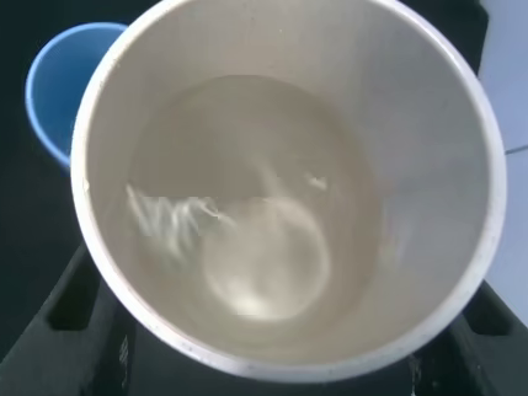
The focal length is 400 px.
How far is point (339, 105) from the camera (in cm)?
11.2
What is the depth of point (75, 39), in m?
0.197
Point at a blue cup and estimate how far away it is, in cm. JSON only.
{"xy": [69, 57], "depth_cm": 20.4}
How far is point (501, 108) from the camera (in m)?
0.366
